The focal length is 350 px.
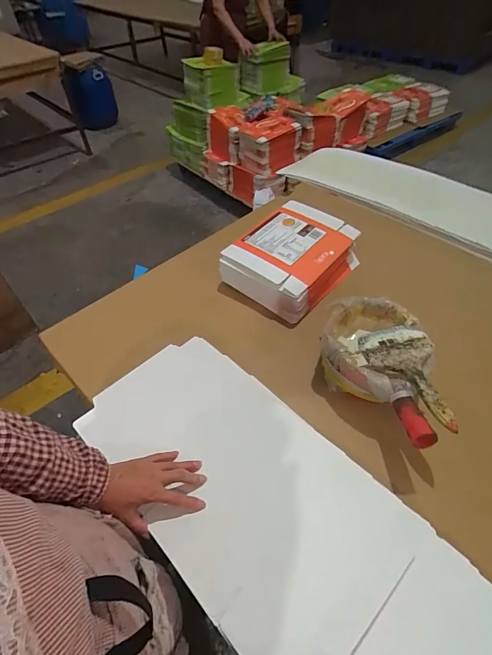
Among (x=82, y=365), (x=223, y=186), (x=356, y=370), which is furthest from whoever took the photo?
(x=223, y=186)

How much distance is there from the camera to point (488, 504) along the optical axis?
0.606 metres

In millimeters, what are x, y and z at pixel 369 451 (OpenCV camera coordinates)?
(223, 223, 634)

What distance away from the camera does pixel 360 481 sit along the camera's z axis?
566 millimetres

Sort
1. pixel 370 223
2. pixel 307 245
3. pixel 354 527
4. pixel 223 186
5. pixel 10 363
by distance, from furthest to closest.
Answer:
pixel 223 186 → pixel 10 363 → pixel 370 223 → pixel 307 245 → pixel 354 527

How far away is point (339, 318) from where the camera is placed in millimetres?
713

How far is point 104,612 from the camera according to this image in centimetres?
30.3

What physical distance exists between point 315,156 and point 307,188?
30.2cm

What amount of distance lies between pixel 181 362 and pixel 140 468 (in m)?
0.244

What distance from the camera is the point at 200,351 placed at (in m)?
0.757

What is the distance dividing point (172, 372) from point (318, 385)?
0.298 meters

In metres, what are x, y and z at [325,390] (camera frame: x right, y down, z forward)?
(0.159, 0.126, 0.702)

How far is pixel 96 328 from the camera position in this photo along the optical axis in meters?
0.832

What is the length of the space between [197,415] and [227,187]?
2284mm

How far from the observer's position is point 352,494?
557mm

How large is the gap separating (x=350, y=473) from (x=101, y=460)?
0.384 meters

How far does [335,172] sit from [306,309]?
860 mm

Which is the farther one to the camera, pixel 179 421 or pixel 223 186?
pixel 223 186

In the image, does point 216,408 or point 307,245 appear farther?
point 307,245

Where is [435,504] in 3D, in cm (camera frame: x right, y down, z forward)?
(33.0, 30.8, 61.3)

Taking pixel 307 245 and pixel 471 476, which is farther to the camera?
pixel 307 245

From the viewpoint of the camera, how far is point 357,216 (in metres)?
1.062

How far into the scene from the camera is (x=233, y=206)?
266.9 centimetres
